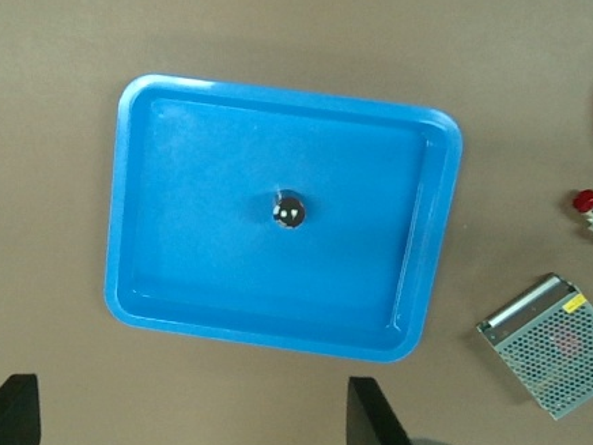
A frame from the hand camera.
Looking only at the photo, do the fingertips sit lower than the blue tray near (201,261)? Yes
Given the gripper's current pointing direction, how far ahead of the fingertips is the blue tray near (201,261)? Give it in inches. About 16.1 in
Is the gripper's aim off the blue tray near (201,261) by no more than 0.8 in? No
